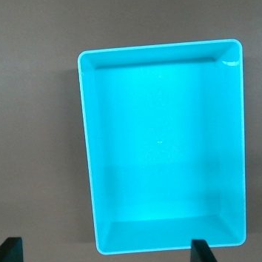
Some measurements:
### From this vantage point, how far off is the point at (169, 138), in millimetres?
484 mm

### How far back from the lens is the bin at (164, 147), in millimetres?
486 mm

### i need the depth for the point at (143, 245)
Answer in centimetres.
42.9 cm

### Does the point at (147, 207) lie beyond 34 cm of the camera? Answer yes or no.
yes

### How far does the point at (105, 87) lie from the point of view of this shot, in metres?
0.474 m

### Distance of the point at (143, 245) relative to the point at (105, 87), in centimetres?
25.6 cm

